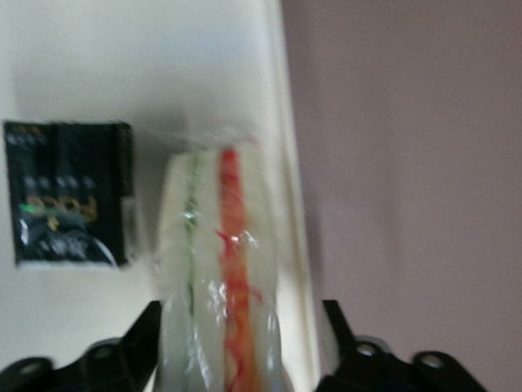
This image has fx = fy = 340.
<question>State the distance between the gripper fingertips and the sandwich. Roughly is fine. Don't use digits.</question>
<answer>Four centimetres</answer>
